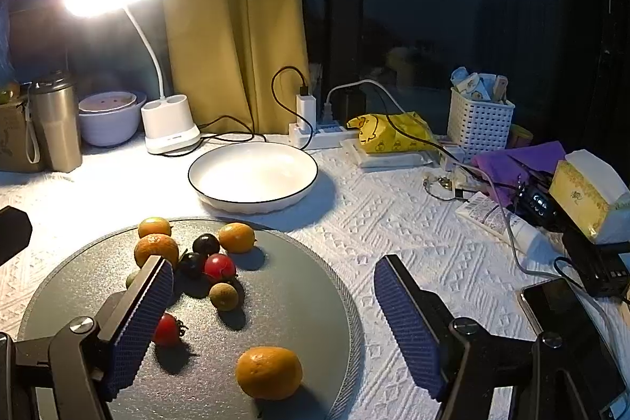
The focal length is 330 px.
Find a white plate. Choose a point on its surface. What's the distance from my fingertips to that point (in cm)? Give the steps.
Where the fingertips would meet: pixel (276, 260), depth ≈ 12.9 cm
White plate: pixel (246, 176), depth ≈ 47.7 cm
Forward = object depth - fingertip depth = 47.7 - 12.9 = 34.8 cm
Right of the fingertips ≈ -4.1 cm
Down from the fingertips ≈ -2.7 cm
Straight-line distance = √(forward² + right² + down²) = √(34.8² + (-4.1)² + (-2.7)²) = 35.1 cm
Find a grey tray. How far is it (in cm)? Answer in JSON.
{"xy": [184, 408], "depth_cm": 18.1}
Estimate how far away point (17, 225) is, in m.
0.101
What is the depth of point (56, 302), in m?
0.255
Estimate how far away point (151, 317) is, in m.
0.090
